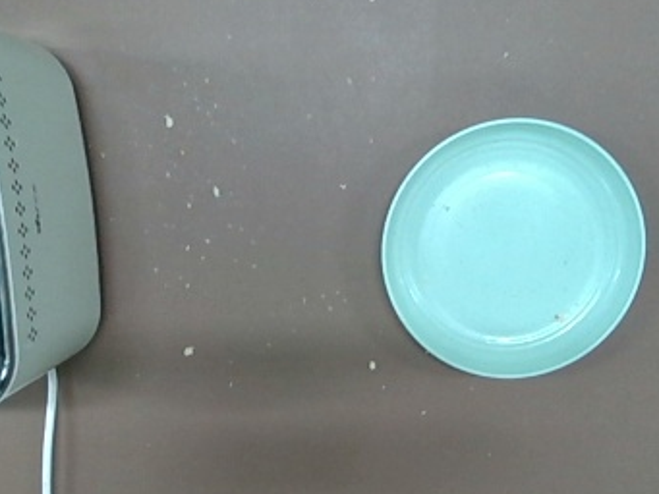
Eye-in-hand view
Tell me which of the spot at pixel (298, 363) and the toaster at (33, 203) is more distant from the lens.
the spot at pixel (298, 363)

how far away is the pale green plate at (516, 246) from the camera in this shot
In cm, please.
58.6 cm

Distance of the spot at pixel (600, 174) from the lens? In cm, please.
57.0 cm

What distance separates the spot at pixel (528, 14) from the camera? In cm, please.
57.4 cm

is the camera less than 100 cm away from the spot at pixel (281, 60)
yes

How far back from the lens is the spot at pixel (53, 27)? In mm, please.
587 mm

